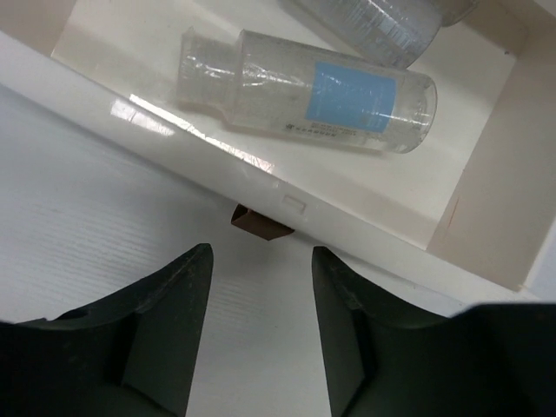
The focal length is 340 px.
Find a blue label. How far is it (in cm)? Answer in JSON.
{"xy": [350, 97], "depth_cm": 15.0}
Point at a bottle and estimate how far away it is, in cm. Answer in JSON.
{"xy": [269, 82], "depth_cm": 14.6}
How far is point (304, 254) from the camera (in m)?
0.206
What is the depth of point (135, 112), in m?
0.106
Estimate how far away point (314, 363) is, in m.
0.216
